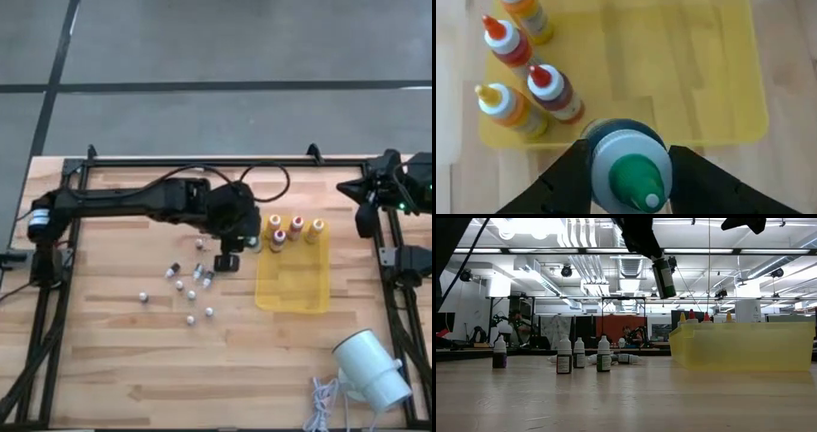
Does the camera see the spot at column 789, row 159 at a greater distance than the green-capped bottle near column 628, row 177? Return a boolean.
True
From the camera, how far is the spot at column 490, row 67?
35.7 cm.
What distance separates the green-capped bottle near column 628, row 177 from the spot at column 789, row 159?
28.1 cm.
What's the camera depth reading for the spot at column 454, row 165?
32.9 cm.
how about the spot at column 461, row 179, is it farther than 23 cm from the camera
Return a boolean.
True
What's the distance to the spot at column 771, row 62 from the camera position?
34.4 cm.
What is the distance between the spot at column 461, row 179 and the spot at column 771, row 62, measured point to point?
36.3 cm.
